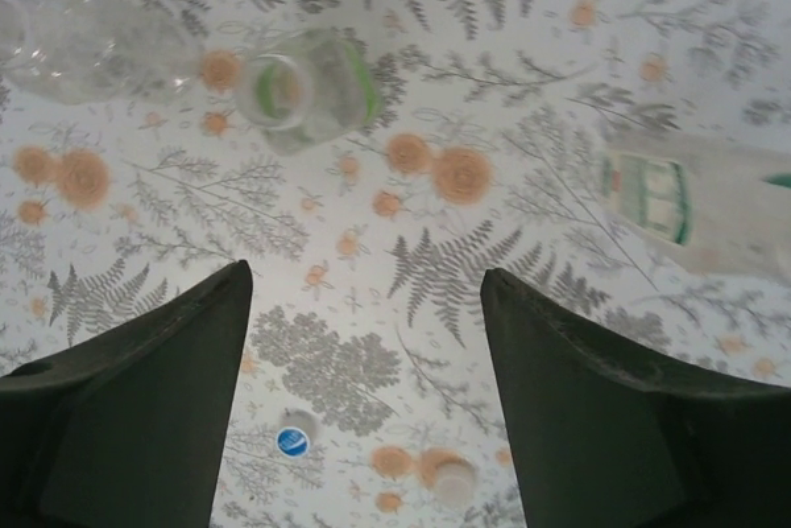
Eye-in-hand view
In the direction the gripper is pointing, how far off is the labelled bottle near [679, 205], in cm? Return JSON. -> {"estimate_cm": 7.7}
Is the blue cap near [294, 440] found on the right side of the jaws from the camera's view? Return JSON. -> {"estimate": false}
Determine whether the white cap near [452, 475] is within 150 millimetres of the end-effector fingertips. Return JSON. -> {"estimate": false}
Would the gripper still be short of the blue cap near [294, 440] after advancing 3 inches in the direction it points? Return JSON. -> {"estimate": false}
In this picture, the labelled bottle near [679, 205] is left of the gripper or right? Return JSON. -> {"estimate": "right"}
